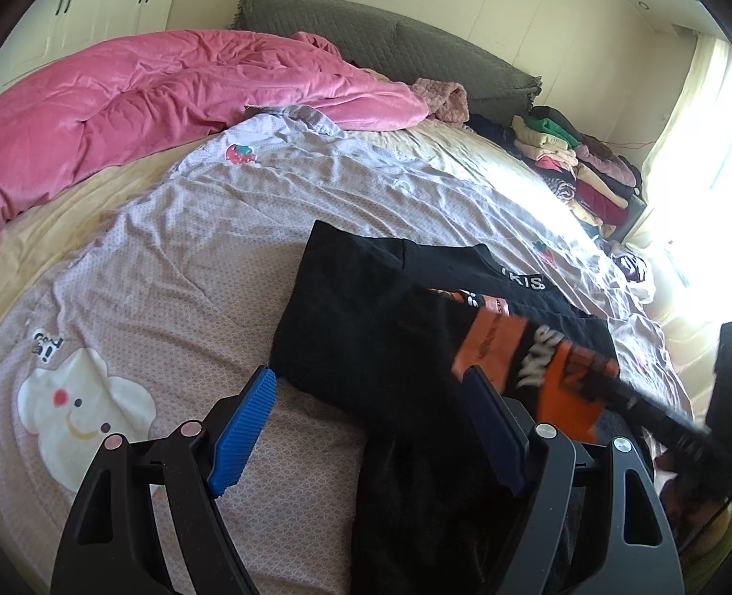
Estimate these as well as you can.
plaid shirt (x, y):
no plaid shirt in view
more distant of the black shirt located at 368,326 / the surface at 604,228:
surface at 604,228
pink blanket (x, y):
152,110
